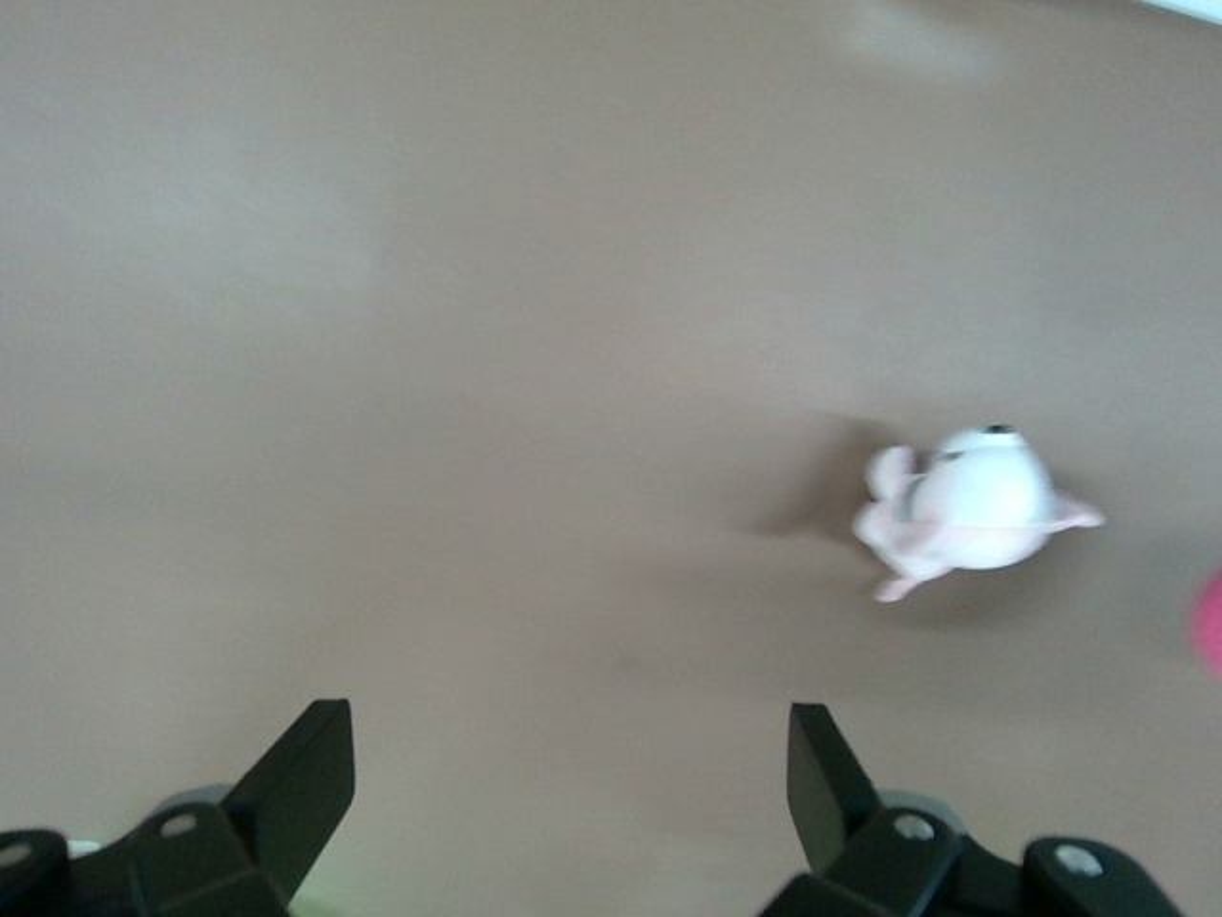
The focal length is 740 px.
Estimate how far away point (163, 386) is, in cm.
61.2
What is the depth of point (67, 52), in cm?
56.1
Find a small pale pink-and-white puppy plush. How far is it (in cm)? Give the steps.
Position in the image: (982, 507)
Opposite edges: (951, 438), (992, 568)
Span in the image = sqrt((992 - 951)^2 + (568 - 438)^2) = 136 px
Physical span ≈ 10.4 cm
Depth = focal length * physical span / span in the image = 740 * 10.4 / 136 = 56.6 cm
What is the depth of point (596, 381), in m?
0.657
